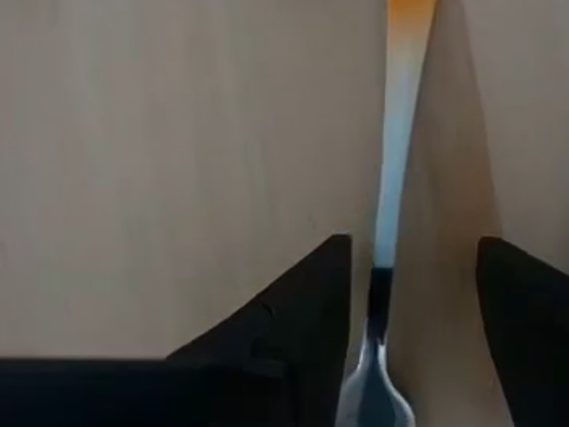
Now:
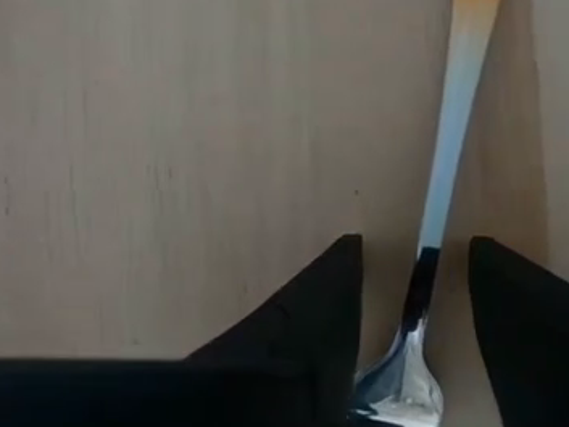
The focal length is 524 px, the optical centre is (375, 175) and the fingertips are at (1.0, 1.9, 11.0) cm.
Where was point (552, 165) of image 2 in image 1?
[500, 173]
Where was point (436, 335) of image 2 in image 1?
[398, 354]
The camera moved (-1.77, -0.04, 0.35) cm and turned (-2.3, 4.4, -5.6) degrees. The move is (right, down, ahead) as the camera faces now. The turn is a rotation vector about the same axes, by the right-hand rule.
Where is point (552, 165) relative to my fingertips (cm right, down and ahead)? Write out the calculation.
Match in image 1: (500, 173)
Lens distortion: small
Corrected for the turn = (500, 173) rotated by (2.3, -4.4, 5.6) degrees = (459, 162)
Disparity in x = 459 - 552 = -93 px
Pixels from centre = 459 - 375 = 84 px
Depth = (focal length * move right - pixels from centre * move ahead) / disparity = (524 * (-1.77) - 84 * 0.35) / (-93) = (-927.48 - 29.4) / (-93) = -956.88 / (-93) = 10.3 cm
Right of the camera = (x - centre x) * depth / focal length = (552 - 375) * 10.3 / 524 = 3.5 cm
Down from the camera = (y - centre y) * depth / focal length = (165 - 175) * 10.3 / 524 = -0.2 cm
Offset = (right, down, depth) - fingertips = (3.5, -0.2, 10.3) - (1.0, 1.9, 11.0) = (2.5, -2.1, -0.7) cm
Would closing now pinch that exact spot? no
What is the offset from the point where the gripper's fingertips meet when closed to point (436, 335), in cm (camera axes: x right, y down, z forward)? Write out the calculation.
Match in image 1: (398, 354)
Lens distortion: small
Corrected for the turn = (398, 354) rotated by (2.3, -4.4, 5.6) degrees = (341, 330)
Disparity in x = 341 - 436 = -95 px
Pixels from centre = 341 - 375 = -34 px
Depth = (focal length * move right - pixels from centre * move ahead) / disparity = (524 * (-1.77) - (-34) * 0.35) / (-95) = (-927.48 - (-11.9)) / (-95) = -915.58 / (-95) = 9.6 cm
Right of the camera = (x - centre x) * depth / focal length = (436 - 375) * 9.6 / 524 = 1.1 cm
Down from the camera = (y - centre y) * depth / focal length = (335 - 175) * 9.6 / 524 = 2.9 cm
Offset = (right, down, depth) - fingertips = (1.1, 2.9, 9.6) - (1.0, 1.9, 11.0) = (0.1, 1.0, -1.4) cm
Would closing now pinch that exact spot? yes
